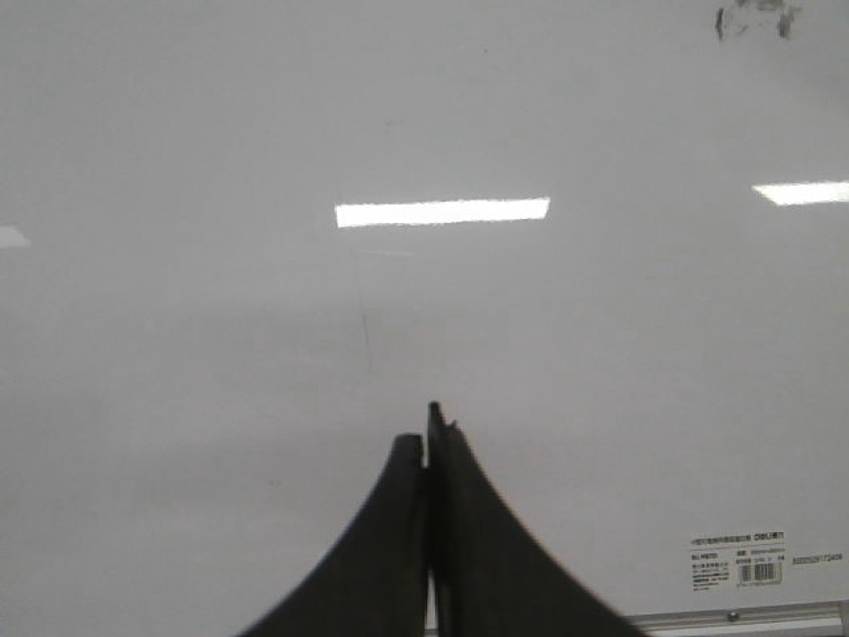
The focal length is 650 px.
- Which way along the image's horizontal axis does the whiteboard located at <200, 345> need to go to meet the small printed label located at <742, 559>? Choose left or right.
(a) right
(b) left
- (a) right
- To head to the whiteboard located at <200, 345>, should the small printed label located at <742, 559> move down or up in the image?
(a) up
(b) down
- (a) up
